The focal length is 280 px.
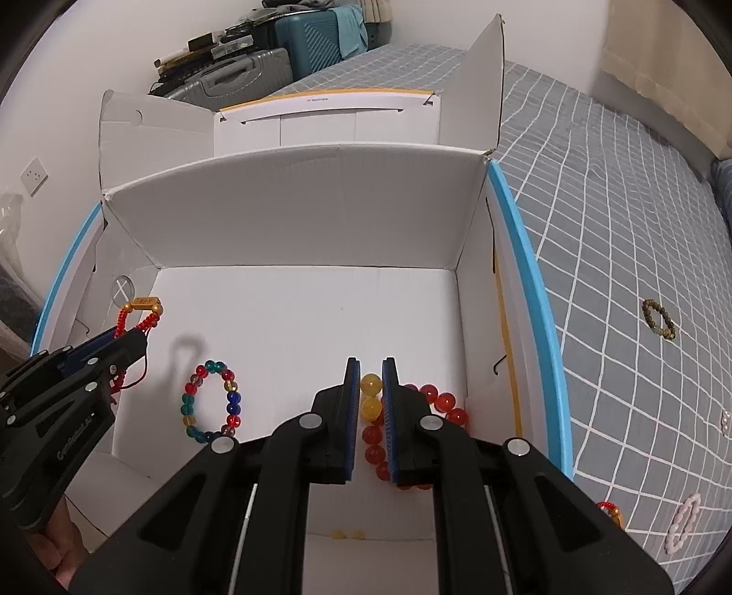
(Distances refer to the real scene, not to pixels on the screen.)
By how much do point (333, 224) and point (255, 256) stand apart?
8.9 cm

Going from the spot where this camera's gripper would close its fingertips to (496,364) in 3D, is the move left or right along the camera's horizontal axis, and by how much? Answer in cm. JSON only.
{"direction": "right", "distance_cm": 6.4}

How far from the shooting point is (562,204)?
317mm

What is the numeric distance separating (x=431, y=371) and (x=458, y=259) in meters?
0.097

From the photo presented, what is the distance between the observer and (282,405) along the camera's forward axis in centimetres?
18.9

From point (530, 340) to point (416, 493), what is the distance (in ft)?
0.433

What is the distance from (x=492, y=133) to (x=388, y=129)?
0.237 m

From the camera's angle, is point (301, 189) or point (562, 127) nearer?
point (301, 189)

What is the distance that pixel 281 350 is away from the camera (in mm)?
211

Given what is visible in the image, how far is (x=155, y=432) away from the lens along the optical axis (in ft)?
0.558

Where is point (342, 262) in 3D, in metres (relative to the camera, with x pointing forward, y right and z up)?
(0.244, -0.027, 0.031)

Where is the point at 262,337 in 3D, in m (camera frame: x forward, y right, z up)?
(0.217, -0.092, -0.032)

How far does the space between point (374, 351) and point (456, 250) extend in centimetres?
10.4

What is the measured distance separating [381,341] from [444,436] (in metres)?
0.147

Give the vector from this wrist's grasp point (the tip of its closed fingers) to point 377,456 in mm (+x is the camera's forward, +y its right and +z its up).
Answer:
(37, 1, -69)

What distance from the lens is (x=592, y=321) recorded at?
21.4cm

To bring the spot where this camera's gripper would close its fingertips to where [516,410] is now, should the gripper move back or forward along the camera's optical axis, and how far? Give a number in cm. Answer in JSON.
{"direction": "back", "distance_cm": 2.1}

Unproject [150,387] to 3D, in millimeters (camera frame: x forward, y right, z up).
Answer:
(191, -209, -84)

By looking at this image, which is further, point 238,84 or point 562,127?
point 238,84

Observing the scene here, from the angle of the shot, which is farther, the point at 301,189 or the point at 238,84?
the point at 238,84

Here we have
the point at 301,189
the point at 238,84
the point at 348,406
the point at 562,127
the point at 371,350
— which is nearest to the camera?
the point at 348,406

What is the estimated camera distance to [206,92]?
49.9 centimetres

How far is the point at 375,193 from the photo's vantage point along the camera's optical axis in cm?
18.0

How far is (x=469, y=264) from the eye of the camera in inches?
7.89

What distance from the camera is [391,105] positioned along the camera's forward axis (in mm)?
322

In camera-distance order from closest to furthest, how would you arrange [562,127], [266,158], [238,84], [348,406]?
[348,406] < [266,158] < [562,127] < [238,84]

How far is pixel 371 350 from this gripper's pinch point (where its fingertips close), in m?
0.081
